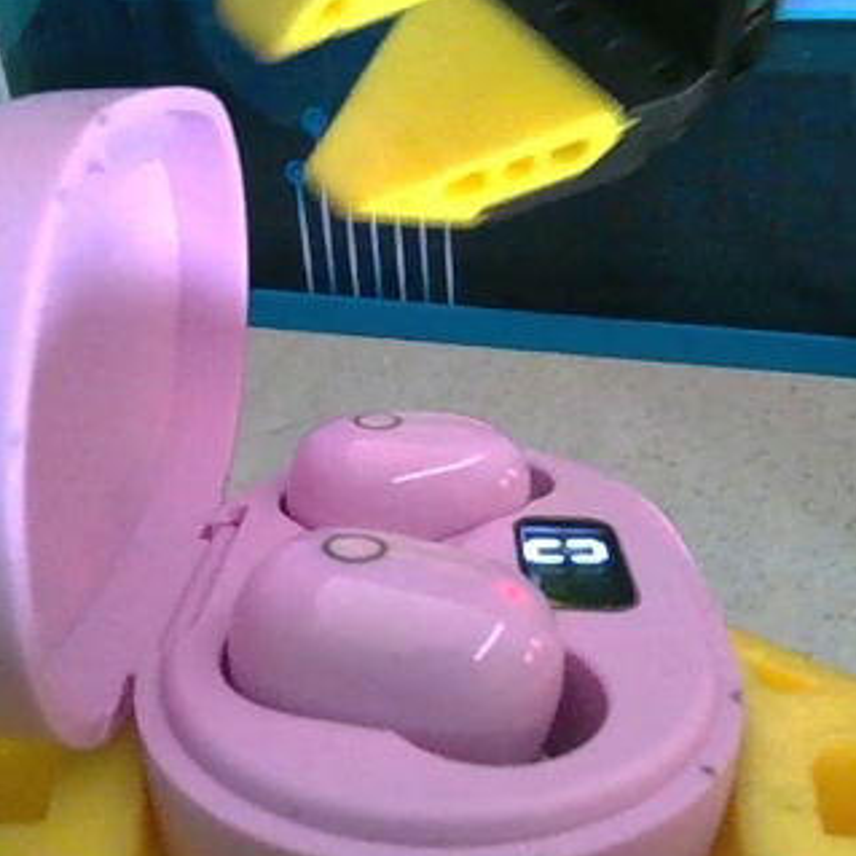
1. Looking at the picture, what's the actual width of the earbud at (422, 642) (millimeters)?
11 mm
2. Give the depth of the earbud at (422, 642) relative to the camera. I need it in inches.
2.3 in
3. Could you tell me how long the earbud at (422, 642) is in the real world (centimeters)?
1.9 cm
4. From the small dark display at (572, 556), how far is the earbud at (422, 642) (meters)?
0.021 m
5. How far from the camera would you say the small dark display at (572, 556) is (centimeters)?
7.5 cm
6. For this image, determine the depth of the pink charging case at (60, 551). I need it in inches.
2.7 in
